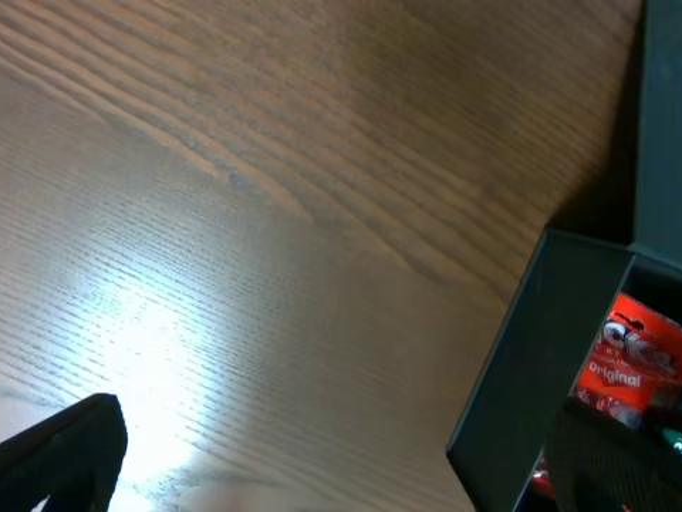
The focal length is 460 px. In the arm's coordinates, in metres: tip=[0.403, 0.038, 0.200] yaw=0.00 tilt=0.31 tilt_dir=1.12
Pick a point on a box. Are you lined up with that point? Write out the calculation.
Box: pixel (667, 235)
Going straight down, the gripper lands at: (285, 252)
Gap right in the image ≈ 0.199 m
Gap up in the image ≈ 0.020 m
Image right, in the arm's axes = (cos(yaw), sin(yaw)) = (cos(0.00), sin(0.00)) = (1.000, 0.000)
Image up, in the arm's axes = (-sin(yaw), cos(yaw)) = (0.000, 1.000)
Move = gap right × image right + gap up × image up = 0.199 × (1.000, 0.000) + 0.020 × (0.000, 1.000) = (0.199, 0.020) m
Goal = tip + move = (0.403, 0.038) + (0.199, 0.020) = (0.602, 0.058) m
Distance to move = √(0.199² + 0.020²) = 0.200 m
Lined up (within 0.02 m)? 0.200 ≥ 0.02, so no
